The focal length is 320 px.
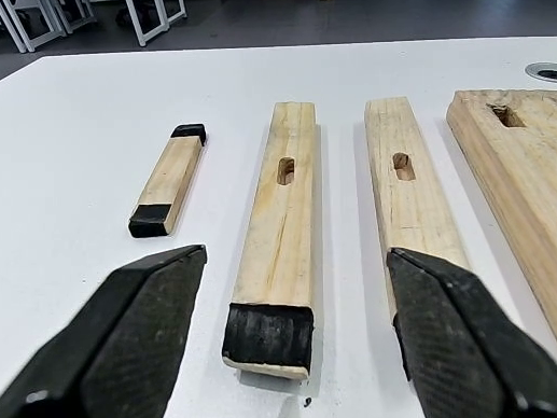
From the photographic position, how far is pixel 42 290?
189mm

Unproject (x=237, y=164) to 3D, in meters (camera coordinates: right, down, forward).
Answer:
(-0.032, -0.035, 0.268)

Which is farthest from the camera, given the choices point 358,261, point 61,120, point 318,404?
point 61,120

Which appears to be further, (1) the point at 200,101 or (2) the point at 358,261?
(1) the point at 200,101

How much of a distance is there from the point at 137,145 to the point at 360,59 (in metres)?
0.287

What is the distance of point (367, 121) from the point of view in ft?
0.854

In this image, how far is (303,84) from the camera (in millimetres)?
376

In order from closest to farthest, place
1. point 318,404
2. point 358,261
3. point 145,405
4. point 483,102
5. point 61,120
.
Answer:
point 145,405 → point 318,404 → point 358,261 → point 483,102 → point 61,120

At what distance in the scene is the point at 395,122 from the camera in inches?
9.80

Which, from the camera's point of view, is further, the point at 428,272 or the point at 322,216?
the point at 322,216

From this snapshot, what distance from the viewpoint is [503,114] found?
0.812ft

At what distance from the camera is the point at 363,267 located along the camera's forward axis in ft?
0.571

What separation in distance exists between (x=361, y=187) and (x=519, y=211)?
0.095 metres

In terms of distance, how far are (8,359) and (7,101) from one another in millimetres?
375

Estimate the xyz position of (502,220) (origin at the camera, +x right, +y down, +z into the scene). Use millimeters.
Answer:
(129, 6, 179)

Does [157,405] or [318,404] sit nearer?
[157,405]

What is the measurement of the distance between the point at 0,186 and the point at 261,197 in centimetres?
22.5

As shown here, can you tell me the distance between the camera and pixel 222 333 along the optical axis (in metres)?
0.154

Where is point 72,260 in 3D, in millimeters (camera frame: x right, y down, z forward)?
(-123, 31, 204)

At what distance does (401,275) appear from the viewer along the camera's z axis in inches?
3.31

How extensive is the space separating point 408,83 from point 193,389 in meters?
0.352

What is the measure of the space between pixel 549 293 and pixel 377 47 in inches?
15.84

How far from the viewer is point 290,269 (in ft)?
0.485
